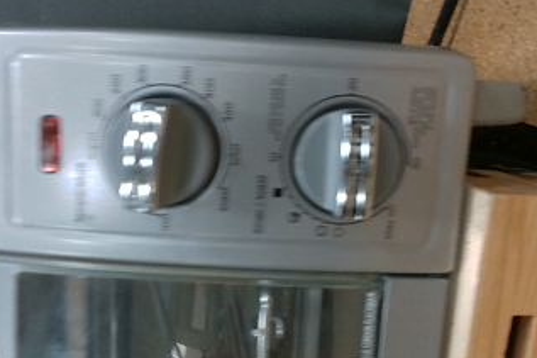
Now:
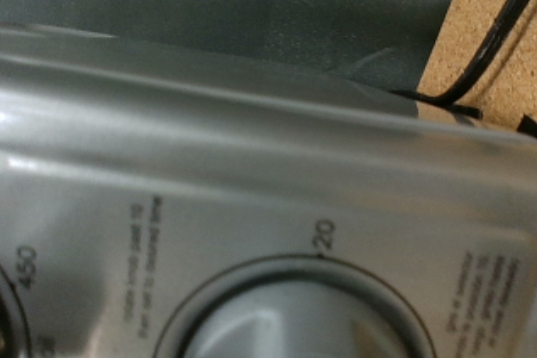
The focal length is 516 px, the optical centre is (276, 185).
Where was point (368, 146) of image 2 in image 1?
[367, 46]
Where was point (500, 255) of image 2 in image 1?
[428, 86]
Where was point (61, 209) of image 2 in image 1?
[244, 83]
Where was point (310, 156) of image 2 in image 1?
[344, 51]
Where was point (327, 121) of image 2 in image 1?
[348, 40]
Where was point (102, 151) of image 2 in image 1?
[259, 57]
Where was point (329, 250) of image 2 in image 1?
[356, 91]
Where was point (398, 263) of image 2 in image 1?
[385, 94]
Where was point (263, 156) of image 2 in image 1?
[324, 53]
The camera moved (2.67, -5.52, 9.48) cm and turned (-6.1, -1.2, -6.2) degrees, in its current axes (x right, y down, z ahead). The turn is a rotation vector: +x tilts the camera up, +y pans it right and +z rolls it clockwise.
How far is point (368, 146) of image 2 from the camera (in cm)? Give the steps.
Match in image 1: (367, 46)
Lens distortion: small
Without the rotation = (367, 46) rotated by (6.1, 1.2, 6.2) degrees = (400, -4)
Disparity in y = -4 - 146 = -150 px
Pixels from centre = -4 - 185 = -189 px
Depth = (focal length * move down - pixels from centre * move ahead) / disparity = (516 * (-5.52) - (-189) * 9.48) / (-150) = (-2848.32 - (-1791.72)) / (-150) = -1056.6 / (-150) = 7.0 cm
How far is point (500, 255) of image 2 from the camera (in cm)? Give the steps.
Match in image 1: (428, 86)
Lens distortion: small
Without the rotation = (428, 86) rotated by (6.1, 1.2, 6.2) degrees = (457, 45)
Disparity in y = 45 - 255 = -210 px
Pixels from centre = 45 - 185 = -140 px
Depth = (focal length * move down - pixels from centre * move ahead) / disparity = (516 * (-5.52) - (-140) * 9.48) / (-210) = (-2848.32 - (-1327.2)) / (-210) = -1521.12 / (-210) = 7.2 cm
